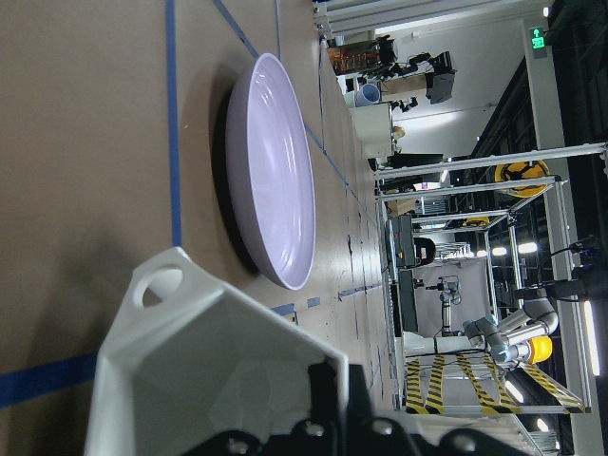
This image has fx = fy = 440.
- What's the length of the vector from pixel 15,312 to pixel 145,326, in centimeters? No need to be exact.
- 4 cm
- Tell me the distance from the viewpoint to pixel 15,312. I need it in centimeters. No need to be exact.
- 14 cm
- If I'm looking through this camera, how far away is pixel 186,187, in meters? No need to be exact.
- 0.26 m
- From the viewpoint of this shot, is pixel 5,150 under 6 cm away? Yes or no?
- no
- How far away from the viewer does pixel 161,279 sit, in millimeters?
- 186 mm
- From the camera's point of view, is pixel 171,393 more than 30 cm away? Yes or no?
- no
